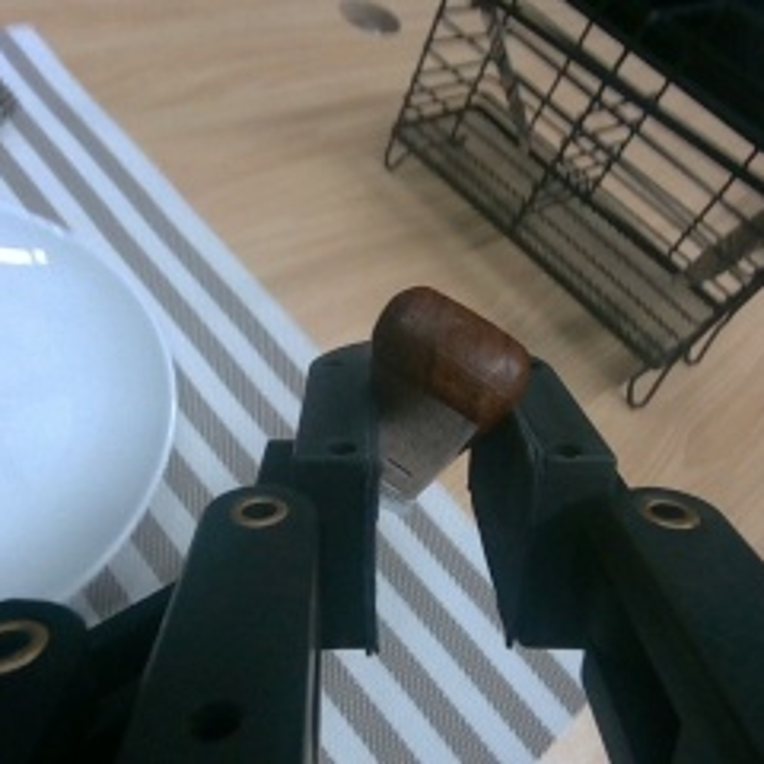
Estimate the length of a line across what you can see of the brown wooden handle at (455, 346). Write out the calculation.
Physical size ≈ 1.2 cm
Endpoints: (429, 393), (475, 312)
Size in pixels = √((475 − 429)² + (393 − 312)²) = 93 px
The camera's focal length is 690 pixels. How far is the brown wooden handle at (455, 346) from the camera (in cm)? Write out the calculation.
Depth = focal length × physical size ÷ size in pixels = 690 × 1.2 ÷ 93 = 8.9 cm
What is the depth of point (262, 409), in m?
0.292
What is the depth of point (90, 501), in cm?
23.8
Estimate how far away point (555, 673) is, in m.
0.260
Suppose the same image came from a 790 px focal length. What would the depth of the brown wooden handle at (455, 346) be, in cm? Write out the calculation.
Depth = focal length × physical size ÷ size in pixels = 790 × 1.2 ÷ 93 = 10.2 cm
